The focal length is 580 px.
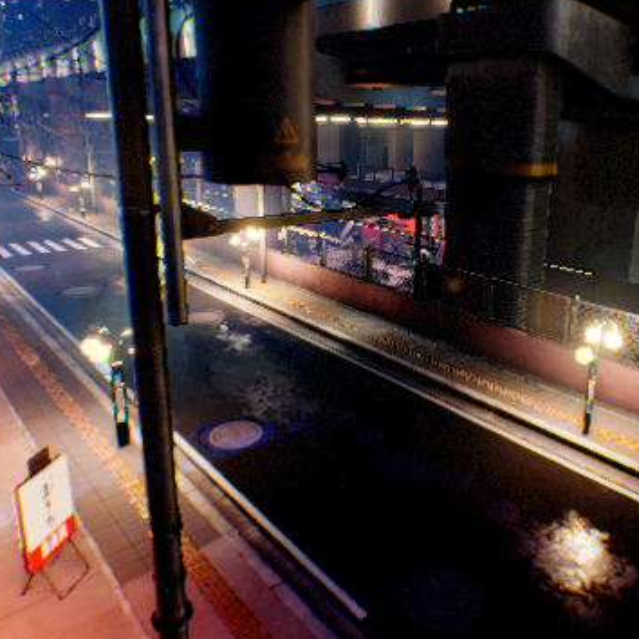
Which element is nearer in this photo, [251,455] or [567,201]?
[251,455]

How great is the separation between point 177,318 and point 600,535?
806 cm

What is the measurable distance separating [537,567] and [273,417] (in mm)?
6473

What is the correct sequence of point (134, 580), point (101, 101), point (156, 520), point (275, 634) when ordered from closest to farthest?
point (156, 520)
point (275, 634)
point (134, 580)
point (101, 101)

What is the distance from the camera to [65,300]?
72.4ft

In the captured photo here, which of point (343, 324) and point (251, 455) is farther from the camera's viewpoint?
point (343, 324)

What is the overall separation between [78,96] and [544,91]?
45.4 m

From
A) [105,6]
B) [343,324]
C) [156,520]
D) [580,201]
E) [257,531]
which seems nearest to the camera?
[105,6]

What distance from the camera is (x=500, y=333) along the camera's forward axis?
14.6 m

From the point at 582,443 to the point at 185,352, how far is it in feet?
35.2

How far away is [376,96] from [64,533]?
949 inches

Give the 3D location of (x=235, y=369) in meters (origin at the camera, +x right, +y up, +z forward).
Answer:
(-2.04, -1.22, 15.75)

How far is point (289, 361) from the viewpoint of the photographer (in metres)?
16.1

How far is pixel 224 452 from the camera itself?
1193 centimetres

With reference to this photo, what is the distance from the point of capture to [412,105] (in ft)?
94.7

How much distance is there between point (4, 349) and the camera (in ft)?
56.0

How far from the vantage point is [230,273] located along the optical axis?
80.6 feet

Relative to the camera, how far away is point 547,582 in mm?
8121

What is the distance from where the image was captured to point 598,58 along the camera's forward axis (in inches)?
567

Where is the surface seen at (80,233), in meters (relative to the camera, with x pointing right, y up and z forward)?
(-12.95, 4.97, 34.53)

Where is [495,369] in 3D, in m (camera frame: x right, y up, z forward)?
(4.60, -1.26, 14.55)

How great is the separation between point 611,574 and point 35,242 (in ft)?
103

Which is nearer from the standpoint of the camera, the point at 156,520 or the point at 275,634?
the point at 156,520
